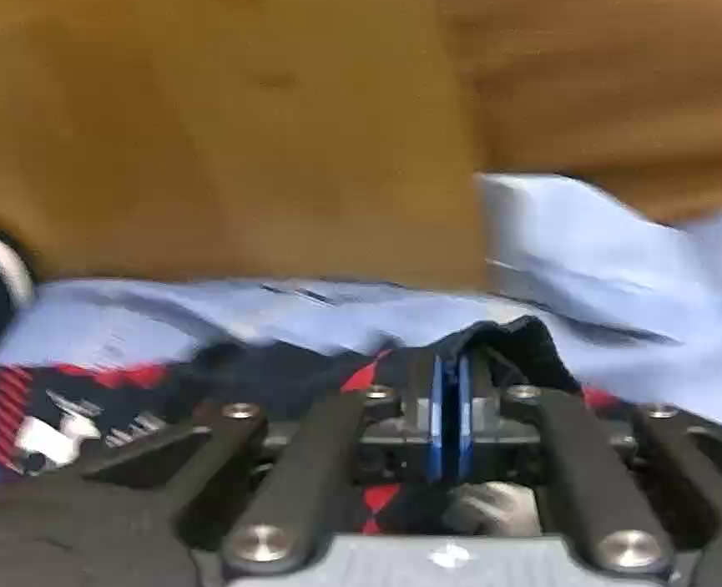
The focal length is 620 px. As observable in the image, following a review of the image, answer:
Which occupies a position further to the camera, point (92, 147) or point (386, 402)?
point (92, 147)

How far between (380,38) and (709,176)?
0.657 feet

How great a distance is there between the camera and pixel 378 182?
363mm

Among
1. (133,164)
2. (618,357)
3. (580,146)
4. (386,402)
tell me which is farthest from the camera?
(133,164)

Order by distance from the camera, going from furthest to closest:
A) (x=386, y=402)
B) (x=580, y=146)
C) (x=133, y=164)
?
(x=133, y=164) → (x=580, y=146) → (x=386, y=402)

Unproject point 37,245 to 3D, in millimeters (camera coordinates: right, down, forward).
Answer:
(-305, -36, 524)

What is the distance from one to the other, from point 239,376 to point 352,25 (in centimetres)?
19.6

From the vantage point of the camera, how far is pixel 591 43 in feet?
0.917

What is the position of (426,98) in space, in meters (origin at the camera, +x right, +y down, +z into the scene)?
(0.034, -0.104, 0.321)

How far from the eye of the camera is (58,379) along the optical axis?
384mm

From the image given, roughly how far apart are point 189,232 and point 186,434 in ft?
1.222

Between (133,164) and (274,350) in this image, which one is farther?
(133,164)

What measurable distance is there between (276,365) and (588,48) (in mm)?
232

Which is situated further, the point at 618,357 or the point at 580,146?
the point at 580,146

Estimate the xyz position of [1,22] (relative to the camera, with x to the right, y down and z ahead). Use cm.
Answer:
(-27.7, -18.6, 37.2)

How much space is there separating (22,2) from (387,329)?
0.340m

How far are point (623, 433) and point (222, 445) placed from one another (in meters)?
0.059

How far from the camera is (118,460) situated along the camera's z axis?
0.082m

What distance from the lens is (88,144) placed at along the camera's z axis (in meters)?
0.421

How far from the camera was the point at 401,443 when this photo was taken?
0.095 m

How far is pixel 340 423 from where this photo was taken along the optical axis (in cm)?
9.3

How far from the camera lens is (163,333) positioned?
17.12 inches

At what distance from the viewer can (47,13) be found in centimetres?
35.8
